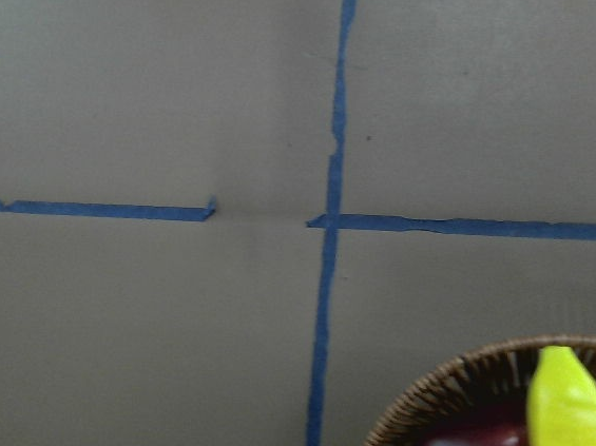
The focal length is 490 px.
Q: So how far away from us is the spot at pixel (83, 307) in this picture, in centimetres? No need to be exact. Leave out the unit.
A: 36
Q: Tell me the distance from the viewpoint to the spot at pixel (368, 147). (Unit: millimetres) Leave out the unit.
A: 331
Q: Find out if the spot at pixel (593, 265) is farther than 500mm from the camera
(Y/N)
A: N
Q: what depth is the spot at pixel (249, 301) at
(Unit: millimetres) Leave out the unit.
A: 336
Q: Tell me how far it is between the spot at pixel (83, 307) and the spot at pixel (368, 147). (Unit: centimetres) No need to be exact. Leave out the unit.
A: 24
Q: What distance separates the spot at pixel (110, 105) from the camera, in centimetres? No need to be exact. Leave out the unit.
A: 38
